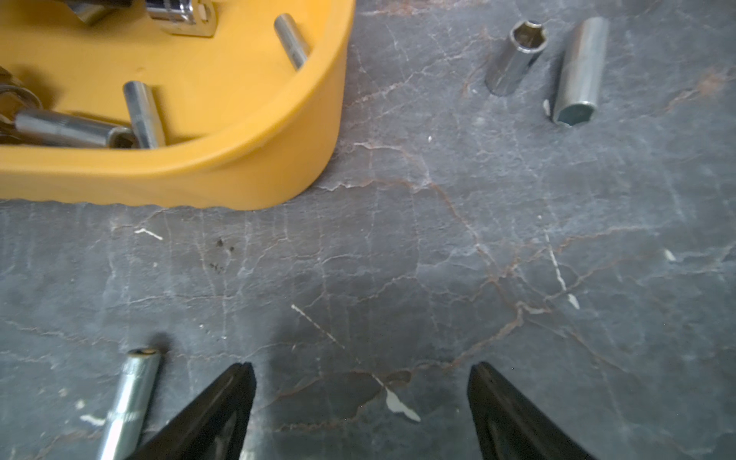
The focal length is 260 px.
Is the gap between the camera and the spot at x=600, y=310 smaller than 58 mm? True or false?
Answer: false
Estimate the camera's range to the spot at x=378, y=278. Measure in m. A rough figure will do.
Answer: 0.12 m.
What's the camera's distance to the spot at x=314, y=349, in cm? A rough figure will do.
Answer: The camera is 11 cm from the spot at x=314, y=349.
